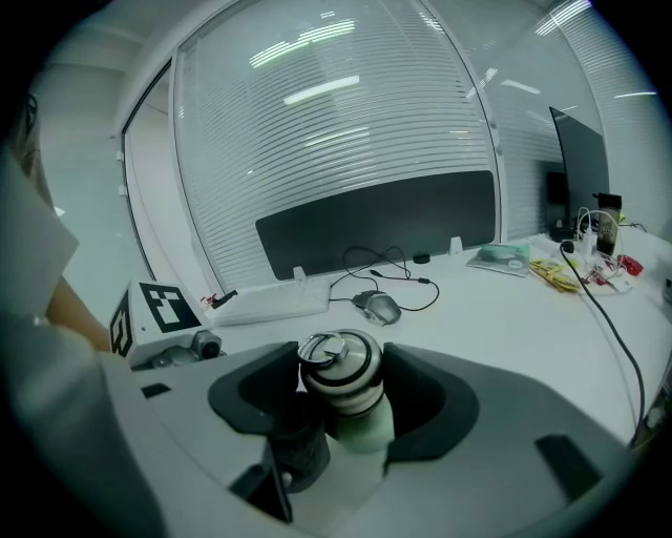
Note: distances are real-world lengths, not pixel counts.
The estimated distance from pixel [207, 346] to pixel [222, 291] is 79 centimetres.
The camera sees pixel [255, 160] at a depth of 47 centimetres.
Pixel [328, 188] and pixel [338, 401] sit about 54 centimetres from each other.
